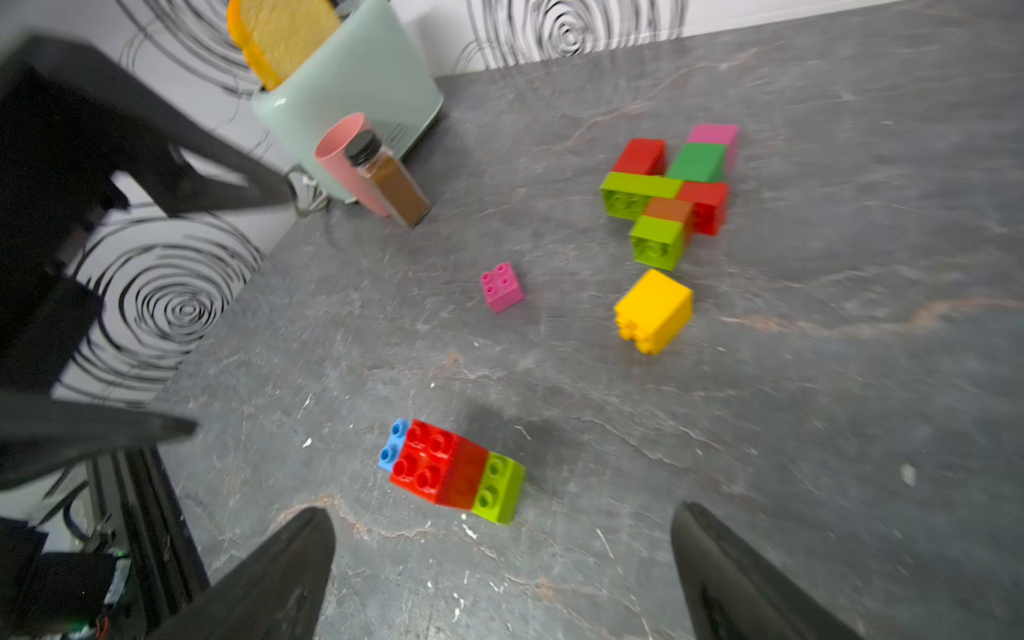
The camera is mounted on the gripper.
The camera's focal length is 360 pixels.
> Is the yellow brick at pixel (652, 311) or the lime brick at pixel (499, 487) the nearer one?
The lime brick
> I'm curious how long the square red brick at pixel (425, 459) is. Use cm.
4.5cm
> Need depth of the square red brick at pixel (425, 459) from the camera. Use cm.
18.2cm
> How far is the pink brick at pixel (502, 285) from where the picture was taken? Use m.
0.321m
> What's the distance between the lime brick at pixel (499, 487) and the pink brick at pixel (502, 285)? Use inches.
6.6in
